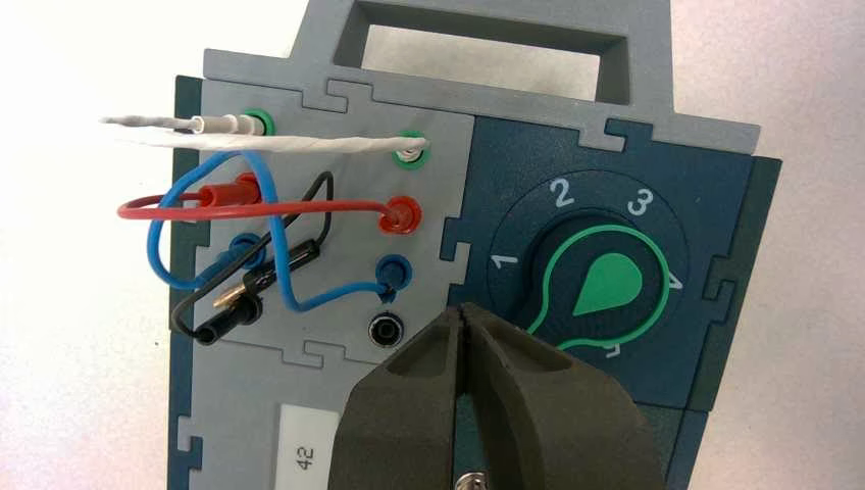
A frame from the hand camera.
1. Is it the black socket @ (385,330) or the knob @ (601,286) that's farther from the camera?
the black socket
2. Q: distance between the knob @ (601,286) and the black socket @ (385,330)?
approx. 8 cm
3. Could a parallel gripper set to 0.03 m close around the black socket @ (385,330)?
yes
